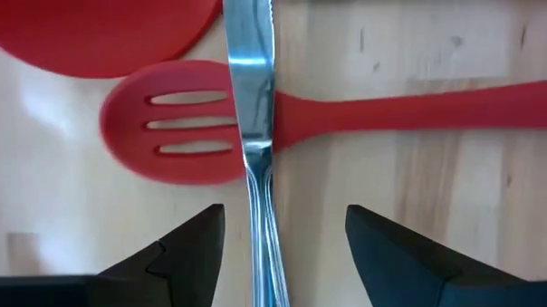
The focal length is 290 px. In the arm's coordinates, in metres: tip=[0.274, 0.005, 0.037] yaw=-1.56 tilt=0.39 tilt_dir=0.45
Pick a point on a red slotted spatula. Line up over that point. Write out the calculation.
Red slotted spatula: pixel (171, 122)
Going straight down, the gripper lands at: (292, 204)
Offset right in the picture ≈ -0.058 m
Offset up in the picture ≈ 0.041 m
Picture right, in the arm's axes = (cos(yaw), sin(yaw)) = (cos(-1.56), sin(-1.56)) = (0.011, -1.000)
Picture up, in the arm's axes = (-sin(yaw), cos(yaw)) = (1.000, 0.011)
Move = offset right × picture right + offset up × picture up = -0.058 × (0.011, -1.000) + 0.041 × (1.000, 0.011) = (0.040, 0.058) m
Target = tip + move = (0.274, 0.005) + (0.040, 0.058) = (0.314, 0.063) m
Distance to move = √(0.040² + 0.058²) = 0.070 m
Lined up already (within 0.02 m)? 0.070 ≥ 0.02, so no
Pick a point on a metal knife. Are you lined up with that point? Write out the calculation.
Metal knife: pixel (250, 109)
Going straight down, the gripper lands at: (292, 204)
Offset right in the picture ≈ -0.015 m
Offset up in the picture ≈ 0.042 m
Picture right, in the arm's axes = (cos(yaw), sin(yaw)) = (cos(-1.56), sin(-1.56)) = (0.011, -1.000)
Picture up, in the arm's axes = (-sin(yaw), cos(yaw)) = (1.000, 0.011)
Move = offset right × picture right + offset up × picture up = -0.015 × (0.011, -1.000) + 0.042 × (1.000, 0.011) = (0.042, 0.015) m
Target = tip + move = (0.274, 0.005) + (0.042, 0.015) = (0.316, 0.020) m
Distance to move = √(0.042² + 0.015²) = 0.045 m
Lined up (within 0.02 m)? 0.045 ≥ 0.02, so no
